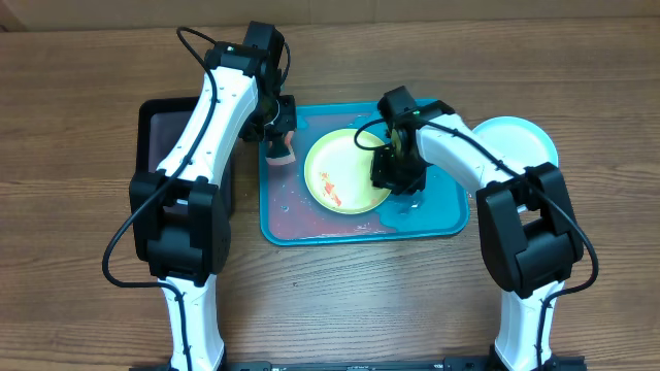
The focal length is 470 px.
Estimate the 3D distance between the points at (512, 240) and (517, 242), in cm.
0.7
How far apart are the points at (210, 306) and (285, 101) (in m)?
0.36
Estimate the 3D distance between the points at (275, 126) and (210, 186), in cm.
30.7
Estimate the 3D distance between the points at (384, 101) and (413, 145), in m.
0.12
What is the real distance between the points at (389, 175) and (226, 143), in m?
0.37
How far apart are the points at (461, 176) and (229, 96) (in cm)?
30.8
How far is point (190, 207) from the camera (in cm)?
49.2
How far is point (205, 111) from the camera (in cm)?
55.8
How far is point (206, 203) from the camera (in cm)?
48.7
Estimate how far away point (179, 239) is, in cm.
52.7
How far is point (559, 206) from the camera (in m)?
0.51
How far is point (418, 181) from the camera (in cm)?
85.1
